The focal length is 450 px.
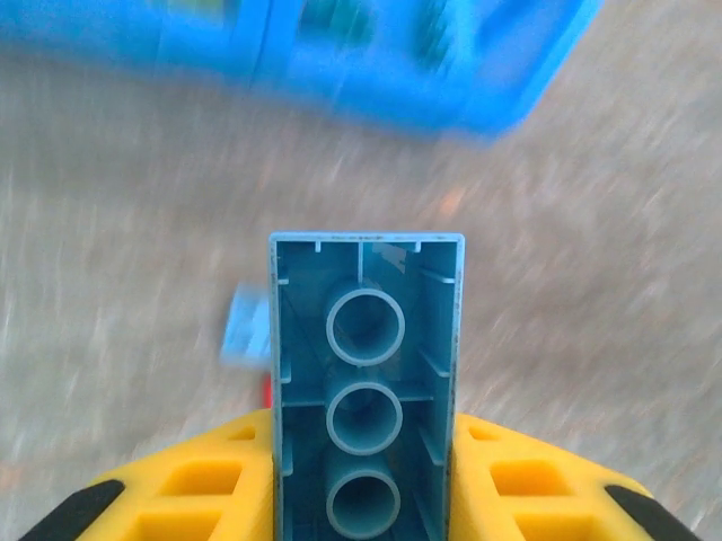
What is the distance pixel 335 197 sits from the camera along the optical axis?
0.867 feet

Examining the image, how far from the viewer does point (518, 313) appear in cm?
30.4

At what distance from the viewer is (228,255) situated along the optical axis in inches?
9.22

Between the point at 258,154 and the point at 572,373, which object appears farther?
the point at 572,373

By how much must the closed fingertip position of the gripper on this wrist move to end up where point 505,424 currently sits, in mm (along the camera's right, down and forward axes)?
(96, 64, 191)

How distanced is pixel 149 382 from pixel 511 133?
0.958ft

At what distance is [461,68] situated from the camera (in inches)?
10.89

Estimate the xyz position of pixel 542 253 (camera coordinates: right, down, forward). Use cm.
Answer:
(13.6, -1.4, 32.2)

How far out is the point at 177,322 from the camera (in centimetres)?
21.9

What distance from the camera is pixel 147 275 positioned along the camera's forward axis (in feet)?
0.713

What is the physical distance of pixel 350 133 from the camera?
27.6 centimetres

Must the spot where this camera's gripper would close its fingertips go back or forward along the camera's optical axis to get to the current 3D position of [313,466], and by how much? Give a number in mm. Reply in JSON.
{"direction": "back", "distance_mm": 22}

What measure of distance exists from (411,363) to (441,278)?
0.020 meters

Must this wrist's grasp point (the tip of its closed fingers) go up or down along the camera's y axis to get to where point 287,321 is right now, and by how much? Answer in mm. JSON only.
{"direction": "up", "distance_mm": 25}

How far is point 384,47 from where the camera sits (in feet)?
0.954

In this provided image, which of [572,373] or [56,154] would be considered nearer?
[56,154]

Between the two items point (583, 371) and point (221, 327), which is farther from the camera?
point (583, 371)

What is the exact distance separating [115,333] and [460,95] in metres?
0.214

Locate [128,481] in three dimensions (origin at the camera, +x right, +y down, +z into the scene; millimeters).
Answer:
(-33, 31, 64)

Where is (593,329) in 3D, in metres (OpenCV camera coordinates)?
(0.178, 0.043, 0.330)

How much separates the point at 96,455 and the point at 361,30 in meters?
0.279

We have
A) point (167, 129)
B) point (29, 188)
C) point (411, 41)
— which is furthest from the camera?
point (411, 41)

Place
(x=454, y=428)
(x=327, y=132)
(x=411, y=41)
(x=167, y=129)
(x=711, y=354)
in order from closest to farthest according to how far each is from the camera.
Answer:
(x=454, y=428), (x=167, y=129), (x=327, y=132), (x=411, y=41), (x=711, y=354)

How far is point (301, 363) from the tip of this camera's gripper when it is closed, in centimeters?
2.3

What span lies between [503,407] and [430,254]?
23.7 cm

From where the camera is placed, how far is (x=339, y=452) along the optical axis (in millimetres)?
82

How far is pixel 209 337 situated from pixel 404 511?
0.162m
